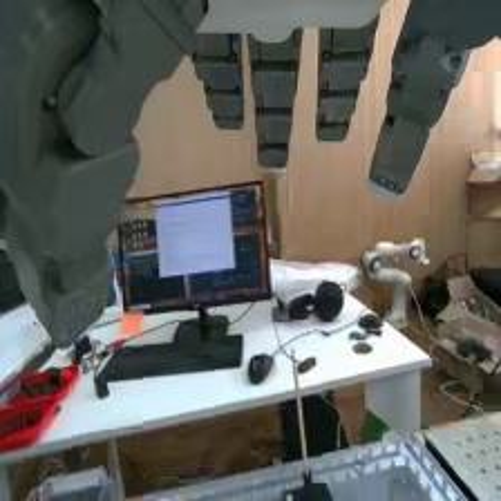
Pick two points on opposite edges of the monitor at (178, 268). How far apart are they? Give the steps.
Physical size ≈ 54.1 cm
Edge pixels: (121, 274), (268, 261)
Size in pixels = sqrt((268 - 121)^2 + (274 - 261)^2) = 148 px
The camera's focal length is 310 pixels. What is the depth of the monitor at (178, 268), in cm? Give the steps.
Distance from the camera = focal length * physical size / size in pixels = 310 * 54.1 / 148 = 113.3 cm
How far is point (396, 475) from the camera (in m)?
0.45
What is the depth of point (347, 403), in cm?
193.8
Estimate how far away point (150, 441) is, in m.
1.83
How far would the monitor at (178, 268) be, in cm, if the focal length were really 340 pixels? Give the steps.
Distance from the camera = focal length * physical size / size in pixels = 340 * 54.1 / 148 = 124.3 cm
